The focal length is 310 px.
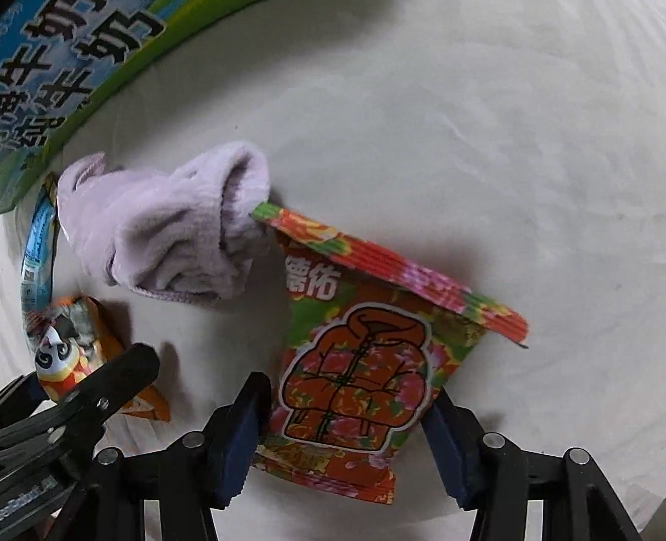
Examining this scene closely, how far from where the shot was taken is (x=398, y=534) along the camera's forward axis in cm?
12.8

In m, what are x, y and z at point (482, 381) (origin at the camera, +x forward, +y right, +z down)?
(0.105, 0.059, 0.042)

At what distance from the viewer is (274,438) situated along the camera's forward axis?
94 millimetres

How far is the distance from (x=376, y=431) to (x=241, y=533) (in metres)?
0.17

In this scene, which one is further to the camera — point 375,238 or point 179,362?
point 179,362

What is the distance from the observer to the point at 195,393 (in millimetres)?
130

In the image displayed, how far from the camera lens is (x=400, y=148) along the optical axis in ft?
0.32

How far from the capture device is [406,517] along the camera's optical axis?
0.12 meters

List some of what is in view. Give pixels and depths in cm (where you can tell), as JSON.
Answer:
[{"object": "table", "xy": [546, 135], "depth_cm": 8.6}, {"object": "panda bag", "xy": [73, 355]}, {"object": "red floral snack bag", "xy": [370, 360], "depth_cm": 8.7}]

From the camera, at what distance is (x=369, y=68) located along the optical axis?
0.09 metres

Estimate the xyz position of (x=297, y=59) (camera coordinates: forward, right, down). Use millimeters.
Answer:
(97, -14, -80)

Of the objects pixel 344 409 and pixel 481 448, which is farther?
pixel 344 409

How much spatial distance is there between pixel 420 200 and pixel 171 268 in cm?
8.7

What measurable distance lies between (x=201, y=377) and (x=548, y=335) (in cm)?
15.1

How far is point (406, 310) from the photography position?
0.275 ft

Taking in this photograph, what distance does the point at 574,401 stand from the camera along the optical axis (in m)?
0.10

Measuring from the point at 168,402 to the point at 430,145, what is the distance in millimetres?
170

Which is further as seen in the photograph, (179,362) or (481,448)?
(179,362)
